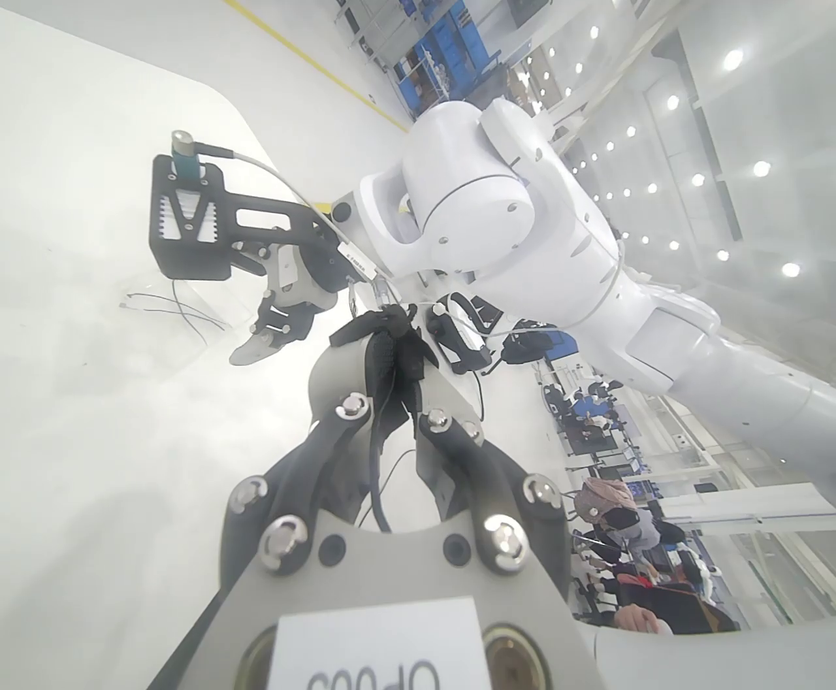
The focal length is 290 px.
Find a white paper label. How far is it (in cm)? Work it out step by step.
Location: (419, 645)
Edges: (275, 643), (482, 643)
Apparent span = 482 - 275 = 207 px
Actual span ≈ 3.3 cm
Depth = focal length * actual span / apparent span = 290 * 3.3 / 207 = 4.6 cm
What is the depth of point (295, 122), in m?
2.107
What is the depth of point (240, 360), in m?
0.271
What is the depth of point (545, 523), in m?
0.067
